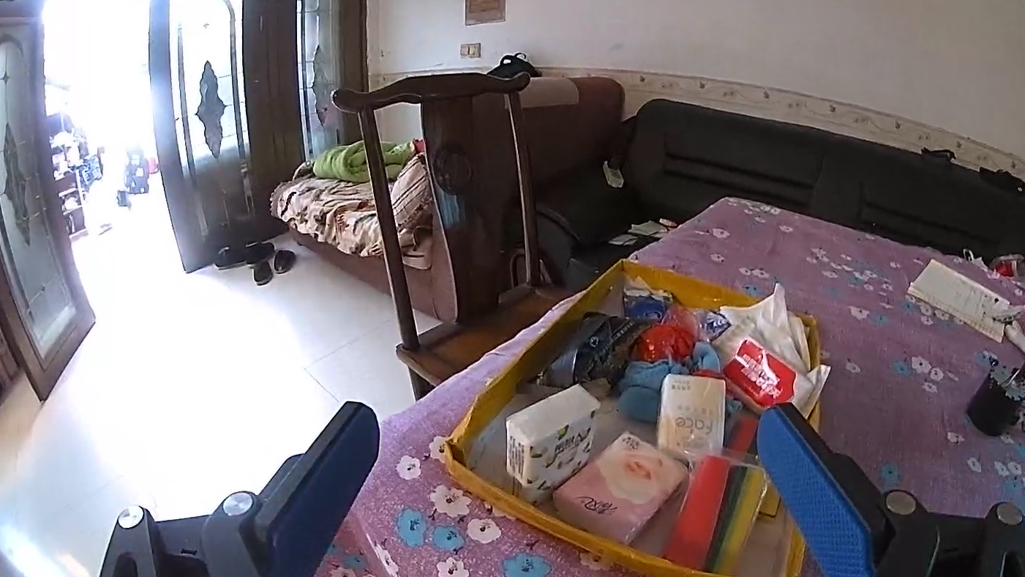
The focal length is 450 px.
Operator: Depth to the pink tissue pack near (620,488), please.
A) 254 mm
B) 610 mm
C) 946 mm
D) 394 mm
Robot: A
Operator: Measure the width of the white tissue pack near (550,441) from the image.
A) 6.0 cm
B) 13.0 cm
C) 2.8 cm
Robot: A
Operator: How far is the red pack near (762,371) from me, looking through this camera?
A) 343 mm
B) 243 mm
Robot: A
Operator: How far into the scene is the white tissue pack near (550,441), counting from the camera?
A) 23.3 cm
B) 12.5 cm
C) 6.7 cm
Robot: A
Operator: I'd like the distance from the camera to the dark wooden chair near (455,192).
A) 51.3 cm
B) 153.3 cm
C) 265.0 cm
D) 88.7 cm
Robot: D
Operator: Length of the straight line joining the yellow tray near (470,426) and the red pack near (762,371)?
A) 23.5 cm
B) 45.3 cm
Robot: A
